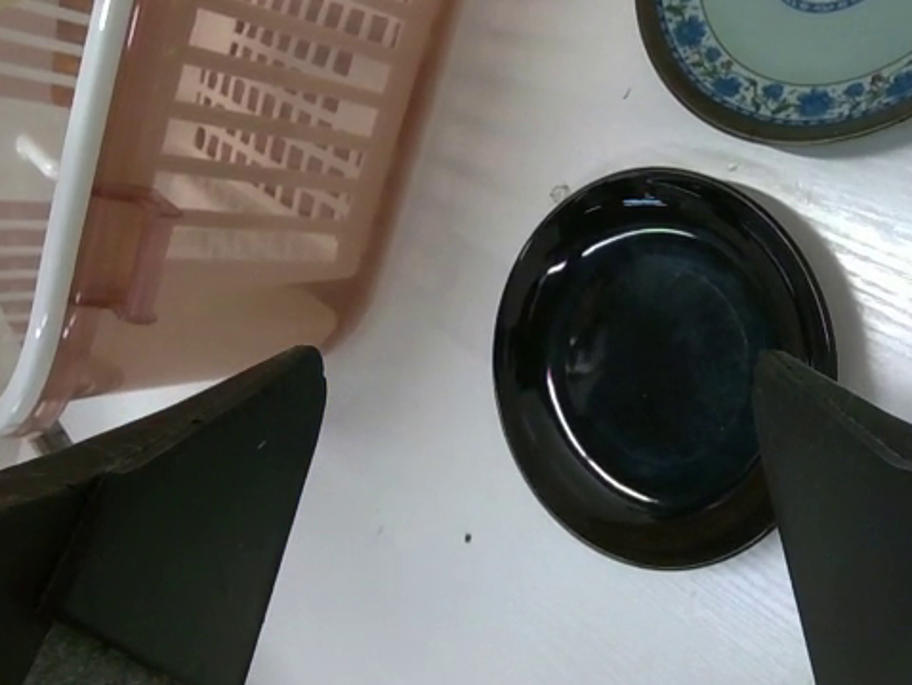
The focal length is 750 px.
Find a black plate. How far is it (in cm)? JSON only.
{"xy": [647, 298], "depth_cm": 29.4}
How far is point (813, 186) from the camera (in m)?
0.264
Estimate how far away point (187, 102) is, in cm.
28.6
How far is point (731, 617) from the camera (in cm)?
27.2
